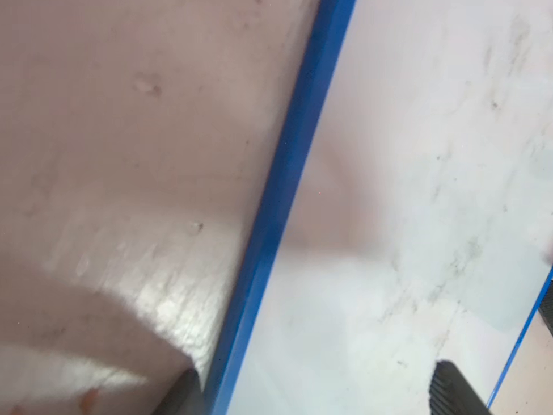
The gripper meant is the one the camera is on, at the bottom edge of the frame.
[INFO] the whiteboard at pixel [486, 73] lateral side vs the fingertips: right
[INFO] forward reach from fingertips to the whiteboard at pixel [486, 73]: 0.058 m
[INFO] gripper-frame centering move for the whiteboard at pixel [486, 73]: 0.057 m to the right, 0.061 m up
